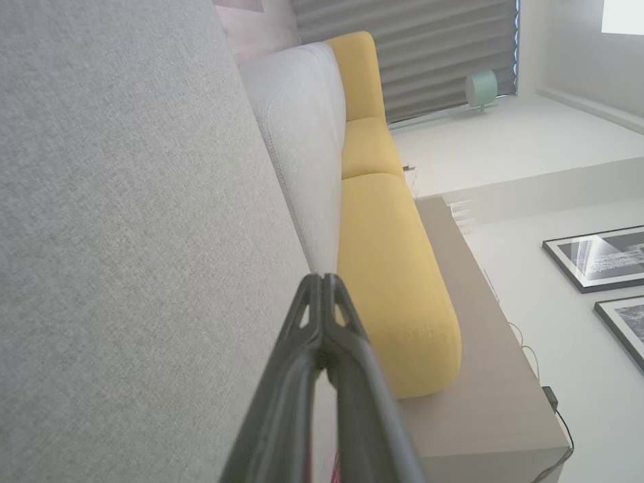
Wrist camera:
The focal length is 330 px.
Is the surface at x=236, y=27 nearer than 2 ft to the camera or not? no
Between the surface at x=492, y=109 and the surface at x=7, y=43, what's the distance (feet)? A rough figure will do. 12
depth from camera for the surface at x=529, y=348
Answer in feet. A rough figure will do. 4
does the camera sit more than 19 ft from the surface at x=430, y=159 no
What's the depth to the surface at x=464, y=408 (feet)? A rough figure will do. 3
